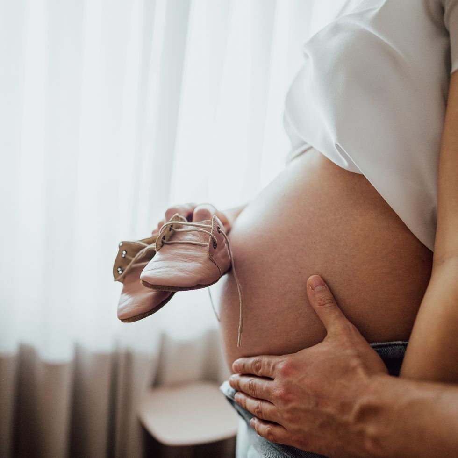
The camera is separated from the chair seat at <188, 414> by 2.42 m.
